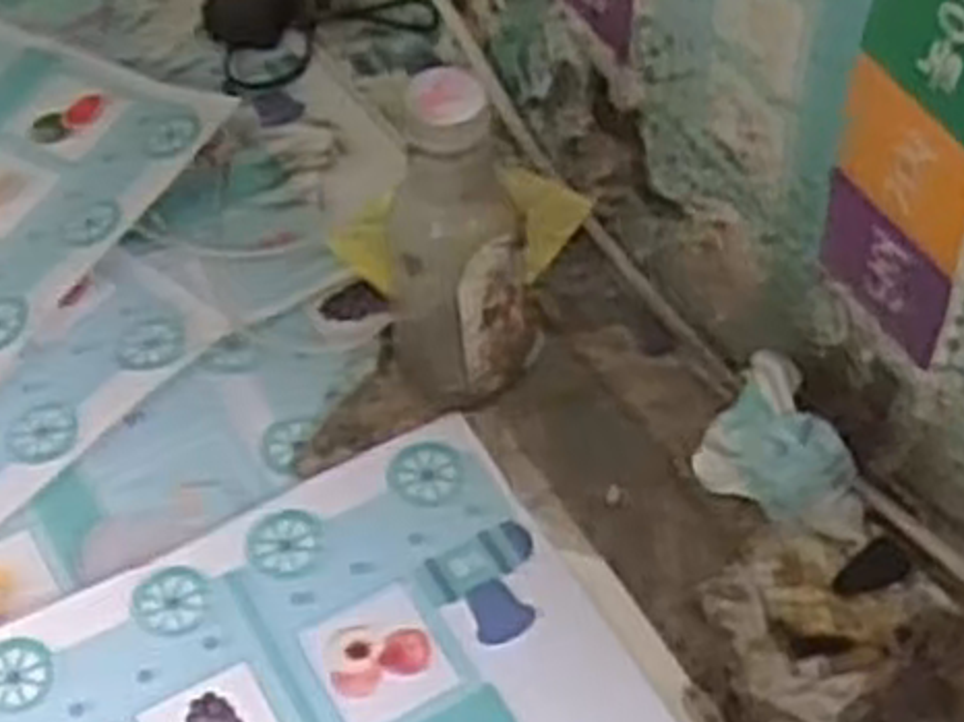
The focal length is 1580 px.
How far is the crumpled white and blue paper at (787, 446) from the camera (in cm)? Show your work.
Edge pixels: (690, 456), (863, 532)
True size ≈ 9.5 cm
Apparent size = √((863 − 690)² + (532 − 456)²) = 189 px
Depth = focal length × true size / apparent size = 1580 × 9.5 / 189 = 79.4 cm
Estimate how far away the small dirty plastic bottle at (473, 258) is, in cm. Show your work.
Edge pixels: (456, 67), (469, 408)
True size ≈ 17.4 cm
Apparent size = √((469 − 456)² + (408 − 67)²) = 341 px
Depth = focal length × true size / apparent size = 1580 × 17.4 / 341 = 80.6 cm
